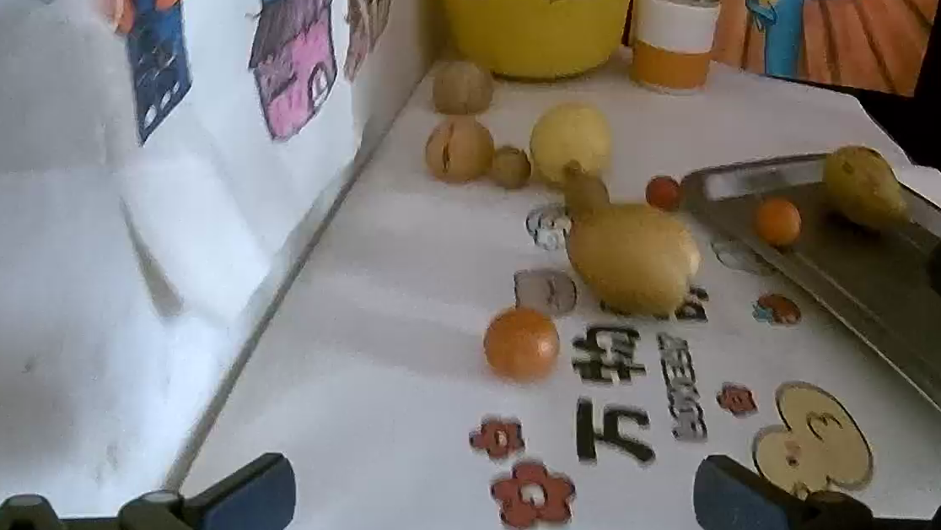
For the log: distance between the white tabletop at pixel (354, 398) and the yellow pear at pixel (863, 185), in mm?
341 millimetres
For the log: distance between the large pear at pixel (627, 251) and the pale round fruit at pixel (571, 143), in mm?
124 millimetres
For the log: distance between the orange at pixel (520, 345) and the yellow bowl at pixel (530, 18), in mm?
351 millimetres
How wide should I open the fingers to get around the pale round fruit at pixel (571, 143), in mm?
52 millimetres
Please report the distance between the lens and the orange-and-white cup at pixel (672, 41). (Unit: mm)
535 millimetres
